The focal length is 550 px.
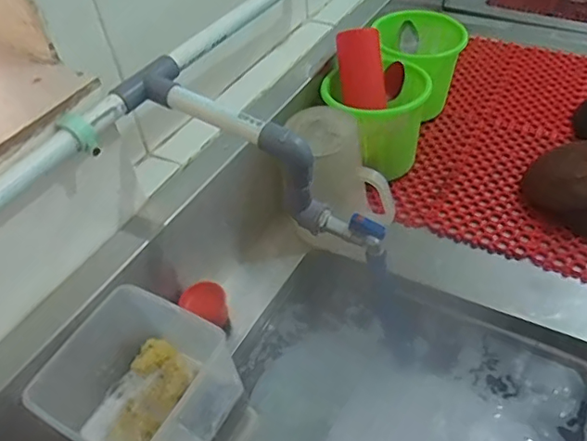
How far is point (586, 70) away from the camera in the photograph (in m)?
0.99

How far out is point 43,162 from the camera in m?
0.49

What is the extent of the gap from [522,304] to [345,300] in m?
0.22

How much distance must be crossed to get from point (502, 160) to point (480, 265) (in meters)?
0.22

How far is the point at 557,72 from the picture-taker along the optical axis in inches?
39.48

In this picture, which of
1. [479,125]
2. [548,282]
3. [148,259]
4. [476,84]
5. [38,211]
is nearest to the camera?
[38,211]

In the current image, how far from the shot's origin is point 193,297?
63.3 centimetres

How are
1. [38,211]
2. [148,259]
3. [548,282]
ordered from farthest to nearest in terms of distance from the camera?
[548,282] > [148,259] > [38,211]

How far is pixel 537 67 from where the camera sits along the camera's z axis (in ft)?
3.34

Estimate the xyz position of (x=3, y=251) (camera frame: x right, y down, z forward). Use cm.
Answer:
(-25.3, 2.7, 49.5)

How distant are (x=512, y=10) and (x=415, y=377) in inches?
32.02

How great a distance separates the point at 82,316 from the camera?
1.740 ft

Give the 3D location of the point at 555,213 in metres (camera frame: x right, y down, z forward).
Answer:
(0.355, -0.010, 0.719)

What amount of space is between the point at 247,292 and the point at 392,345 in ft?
0.69

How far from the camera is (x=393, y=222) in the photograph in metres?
0.77

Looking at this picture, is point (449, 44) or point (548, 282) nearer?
point (548, 282)

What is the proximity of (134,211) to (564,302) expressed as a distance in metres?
0.52

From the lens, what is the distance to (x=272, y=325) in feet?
2.35

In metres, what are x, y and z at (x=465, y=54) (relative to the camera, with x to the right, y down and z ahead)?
(0.348, -0.336, 1.086)

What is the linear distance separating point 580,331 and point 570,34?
0.68 m

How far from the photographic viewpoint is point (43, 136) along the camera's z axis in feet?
1.58

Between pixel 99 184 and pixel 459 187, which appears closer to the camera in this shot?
pixel 99 184

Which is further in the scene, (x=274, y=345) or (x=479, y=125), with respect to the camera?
(x=479, y=125)
